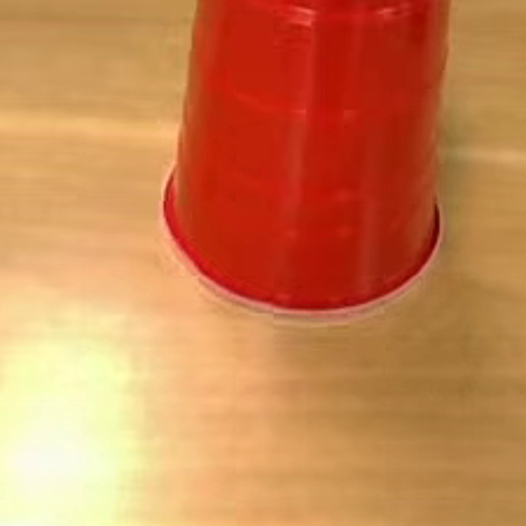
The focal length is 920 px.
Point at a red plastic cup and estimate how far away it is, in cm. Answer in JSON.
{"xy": [300, 206], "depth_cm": 26.6}
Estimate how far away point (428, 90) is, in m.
0.257
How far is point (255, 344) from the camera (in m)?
0.287
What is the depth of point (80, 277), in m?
0.302
